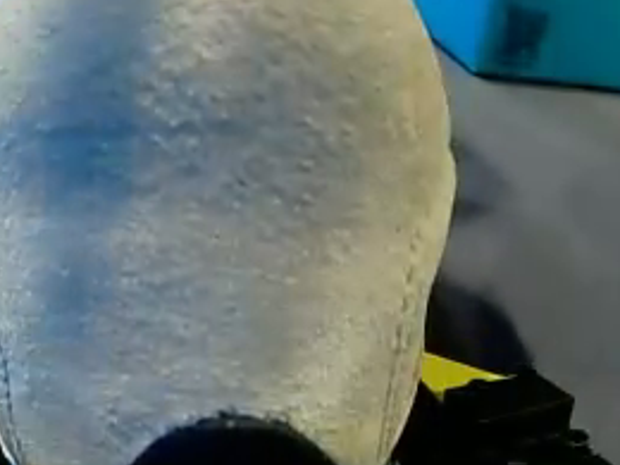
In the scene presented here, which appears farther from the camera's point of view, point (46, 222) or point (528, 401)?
point (528, 401)

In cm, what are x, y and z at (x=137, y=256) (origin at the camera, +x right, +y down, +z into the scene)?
(-2.0, 0.3, 5.5)

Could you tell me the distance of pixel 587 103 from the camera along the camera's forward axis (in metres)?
0.374

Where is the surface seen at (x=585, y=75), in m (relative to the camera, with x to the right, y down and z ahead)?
(0.259, -0.130, 0.395)

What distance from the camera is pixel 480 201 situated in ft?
0.773

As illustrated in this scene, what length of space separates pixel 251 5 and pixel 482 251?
0.176 meters

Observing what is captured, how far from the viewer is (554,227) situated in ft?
0.747

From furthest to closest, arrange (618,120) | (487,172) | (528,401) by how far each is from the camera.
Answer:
(618,120), (487,172), (528,401)

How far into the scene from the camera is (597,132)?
33.0 cm

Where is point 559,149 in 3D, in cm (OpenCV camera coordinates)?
(16.4, -4.8, 29.5)

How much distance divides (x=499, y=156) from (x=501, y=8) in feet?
0.478

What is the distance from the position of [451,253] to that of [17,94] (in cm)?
17.9

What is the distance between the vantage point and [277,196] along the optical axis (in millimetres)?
58

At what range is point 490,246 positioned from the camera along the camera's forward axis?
210 mm

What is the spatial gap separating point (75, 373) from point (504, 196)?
0.746 feet

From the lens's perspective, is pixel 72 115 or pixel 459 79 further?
pixel 459 79

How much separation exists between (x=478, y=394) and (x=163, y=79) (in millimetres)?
71

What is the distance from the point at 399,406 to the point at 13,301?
59 millimetres

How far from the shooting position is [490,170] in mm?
260

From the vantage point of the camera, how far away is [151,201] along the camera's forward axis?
0.055 m

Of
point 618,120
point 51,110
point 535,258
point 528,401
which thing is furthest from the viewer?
point 618,120

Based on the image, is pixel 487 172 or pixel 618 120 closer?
pixel 487 172

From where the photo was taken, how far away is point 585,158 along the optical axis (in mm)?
292
